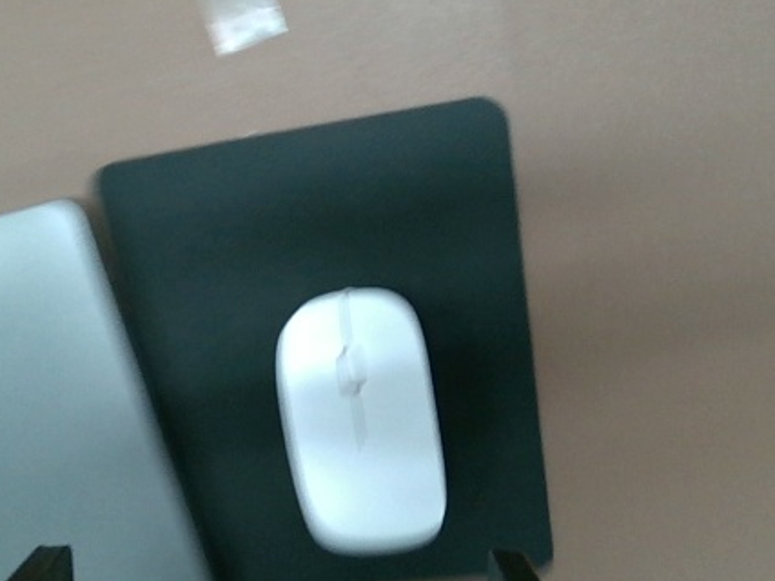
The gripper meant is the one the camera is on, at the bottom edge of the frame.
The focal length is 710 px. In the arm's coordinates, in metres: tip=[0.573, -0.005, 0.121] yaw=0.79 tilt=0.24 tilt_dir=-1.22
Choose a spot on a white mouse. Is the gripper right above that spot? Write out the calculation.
White mouse: at (360, 418)
Spot straight below the gripper: (332, 364)
Offset right in the image ≈ 0.011 m
Offset up in the image ≈ -0.021 m
Image right, in the arm's axes = (cos(yaw), sin(yaw)) = (cos(0.79), sin(0.79)) = (0.704, 0.710)
Image up, in the arm's axes = (-sin(yaw), cos(yaw)) = (-0.710, 0.704)
Move = offset right · image right + offset up · image up = 0.011 · (0.704, 0.710) + (-0.021) · (-0.710, 0.704) = (0.023, -0.007) m
New position = tip + move = (0.573, -0.005) + (0.023, -0.007) = (0.596, -0.012) m
Length of the move = √(0.023² + (-0.007)²) = 0.024 m
Lined up (within 0.02 m)? 0.024 ≥ 0.02, so no
